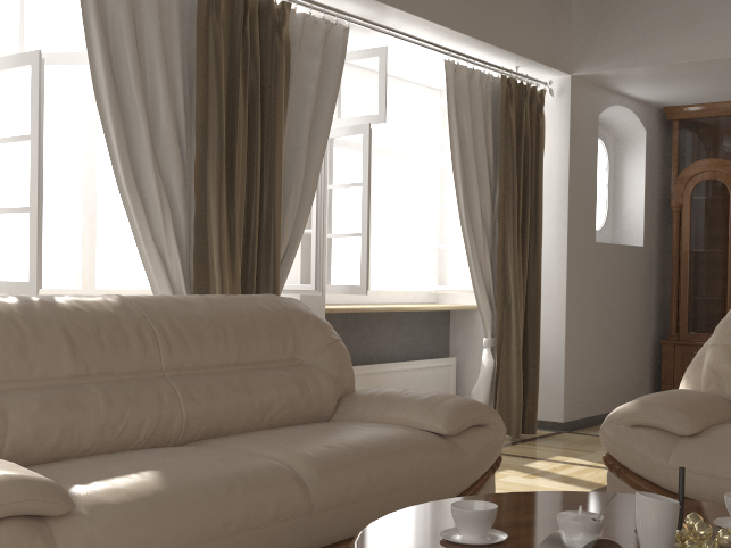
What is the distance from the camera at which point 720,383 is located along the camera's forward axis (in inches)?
151

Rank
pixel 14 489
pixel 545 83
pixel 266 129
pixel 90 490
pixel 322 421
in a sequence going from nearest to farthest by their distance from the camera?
pixel 14 489 < pixel 90 490 < pixel 322 421 < pixel 266 129 < pixel 545 83

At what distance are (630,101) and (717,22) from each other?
52.9 inches

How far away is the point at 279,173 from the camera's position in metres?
4.47

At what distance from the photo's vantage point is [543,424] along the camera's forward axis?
21.4ft

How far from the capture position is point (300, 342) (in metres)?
3.64

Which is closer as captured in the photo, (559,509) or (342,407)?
(559,509)

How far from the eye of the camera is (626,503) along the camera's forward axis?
258 centimetres

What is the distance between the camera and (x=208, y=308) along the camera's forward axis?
3.41 m

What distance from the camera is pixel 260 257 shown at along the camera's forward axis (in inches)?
175

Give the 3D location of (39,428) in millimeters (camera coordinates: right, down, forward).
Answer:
(-852, 404, 2670)

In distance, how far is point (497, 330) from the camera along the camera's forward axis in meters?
6.02

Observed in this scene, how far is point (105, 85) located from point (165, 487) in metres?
1.96

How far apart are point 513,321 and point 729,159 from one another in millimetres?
2414

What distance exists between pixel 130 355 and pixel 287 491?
701 mm

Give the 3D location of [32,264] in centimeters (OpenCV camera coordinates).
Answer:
(-124, -3, 384)

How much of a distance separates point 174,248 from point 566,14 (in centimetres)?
343

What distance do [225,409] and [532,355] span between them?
11.2 ft

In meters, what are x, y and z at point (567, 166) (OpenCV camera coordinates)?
(1.31, -0.69, 6.47)

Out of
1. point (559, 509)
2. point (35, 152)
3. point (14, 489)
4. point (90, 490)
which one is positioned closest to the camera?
point (14, 489)

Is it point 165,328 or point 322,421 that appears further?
point 322,421

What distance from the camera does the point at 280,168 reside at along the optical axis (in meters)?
4.48
